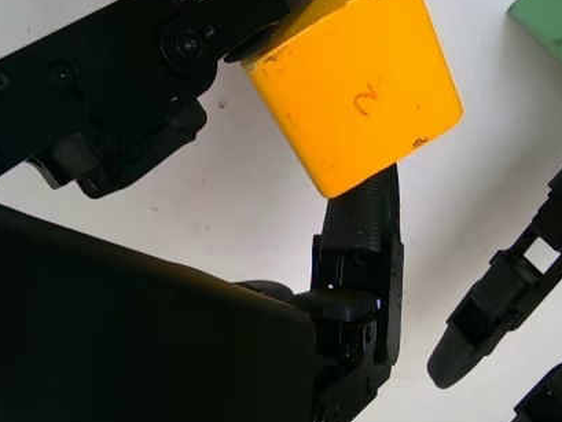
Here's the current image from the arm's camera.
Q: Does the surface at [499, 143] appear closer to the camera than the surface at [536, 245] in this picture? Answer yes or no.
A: Yes
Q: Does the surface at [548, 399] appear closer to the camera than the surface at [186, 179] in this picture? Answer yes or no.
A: Yes
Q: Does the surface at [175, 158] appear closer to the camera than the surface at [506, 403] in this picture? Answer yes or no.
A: Yes
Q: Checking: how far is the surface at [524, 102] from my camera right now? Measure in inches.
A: 12.2 inches
